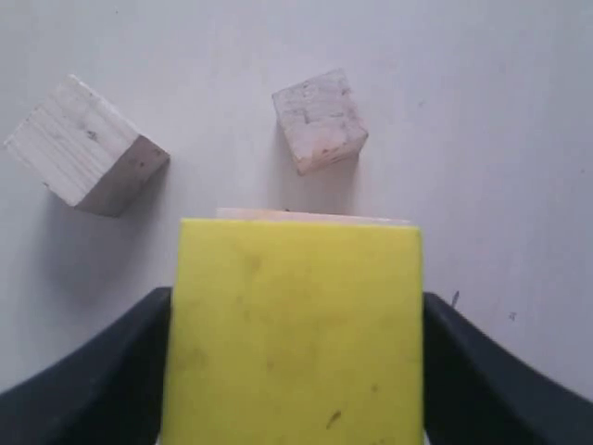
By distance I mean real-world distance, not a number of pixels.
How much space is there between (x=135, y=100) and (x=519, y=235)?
0.781 ft

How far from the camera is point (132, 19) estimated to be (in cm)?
28.5

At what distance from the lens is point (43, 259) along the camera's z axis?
0.27 metres

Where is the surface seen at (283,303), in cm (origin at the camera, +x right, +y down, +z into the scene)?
(-0.3, 2.4, 10.8)

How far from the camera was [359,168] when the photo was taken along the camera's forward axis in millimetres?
268

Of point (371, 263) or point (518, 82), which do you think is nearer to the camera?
point (371, 263)

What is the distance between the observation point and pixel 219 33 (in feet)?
0.93

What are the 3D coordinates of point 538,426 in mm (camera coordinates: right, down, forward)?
(34, 31, 63)

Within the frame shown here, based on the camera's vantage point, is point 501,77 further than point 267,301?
Yes

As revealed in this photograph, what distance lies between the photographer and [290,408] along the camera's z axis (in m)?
0.10

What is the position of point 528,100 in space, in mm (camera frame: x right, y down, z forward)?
(137, -59, 270)

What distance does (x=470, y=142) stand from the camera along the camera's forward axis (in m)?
0.27

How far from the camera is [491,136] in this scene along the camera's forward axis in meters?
0.27

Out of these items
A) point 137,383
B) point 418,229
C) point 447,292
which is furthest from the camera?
point 447,292

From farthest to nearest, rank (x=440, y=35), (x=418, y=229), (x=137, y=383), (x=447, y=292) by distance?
(x=440, y=35) → (x=447, y=292) → (x=418, y=229) → (x=137, y=383)

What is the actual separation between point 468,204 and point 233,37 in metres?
0.17

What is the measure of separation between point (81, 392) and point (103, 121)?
180 mm

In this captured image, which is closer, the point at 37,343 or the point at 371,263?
the point at 371,263

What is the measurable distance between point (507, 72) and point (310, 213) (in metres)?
0.14

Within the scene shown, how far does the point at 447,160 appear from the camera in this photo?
0.875ft

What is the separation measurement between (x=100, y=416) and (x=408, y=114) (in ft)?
0.78

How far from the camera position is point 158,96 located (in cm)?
27.8

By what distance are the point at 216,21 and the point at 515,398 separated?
0.27 m
